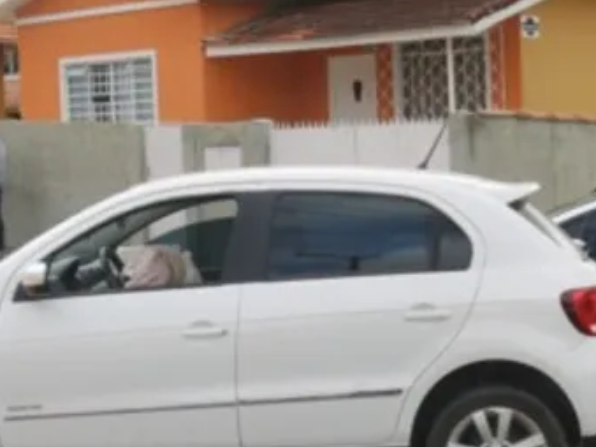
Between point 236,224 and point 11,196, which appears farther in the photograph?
point 11,196

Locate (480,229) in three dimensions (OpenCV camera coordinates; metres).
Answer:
(0.82, 0.03, 6.15)

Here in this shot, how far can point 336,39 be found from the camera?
18.5 metres

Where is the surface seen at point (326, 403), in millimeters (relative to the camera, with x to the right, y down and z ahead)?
(123, 786, 6016)

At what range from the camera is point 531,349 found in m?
5.94

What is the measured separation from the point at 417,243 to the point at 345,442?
936 millimetres

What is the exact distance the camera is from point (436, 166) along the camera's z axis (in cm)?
1447

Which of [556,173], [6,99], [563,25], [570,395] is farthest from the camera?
[6,99]

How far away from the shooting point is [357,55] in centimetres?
2079

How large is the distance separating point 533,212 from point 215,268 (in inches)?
59.0

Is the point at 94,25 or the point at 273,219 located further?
the point at 94,25

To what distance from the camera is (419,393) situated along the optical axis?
5.99 m

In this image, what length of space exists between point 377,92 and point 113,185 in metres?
5.79

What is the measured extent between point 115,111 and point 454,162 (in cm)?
860

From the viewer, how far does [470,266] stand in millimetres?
6090

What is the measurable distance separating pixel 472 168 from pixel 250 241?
815 centimetres

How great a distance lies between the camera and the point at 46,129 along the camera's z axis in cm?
1693

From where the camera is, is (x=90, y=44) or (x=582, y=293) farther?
(x=90, y=44)

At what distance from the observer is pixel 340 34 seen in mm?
18609

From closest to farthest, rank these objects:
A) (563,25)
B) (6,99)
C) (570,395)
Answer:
(570,395) < (563,25) < (6,99)

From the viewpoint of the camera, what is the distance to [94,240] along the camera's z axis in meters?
6.41

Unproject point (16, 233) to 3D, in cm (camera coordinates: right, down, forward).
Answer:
(-352, 12, 1734)

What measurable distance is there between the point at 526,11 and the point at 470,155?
5710mm
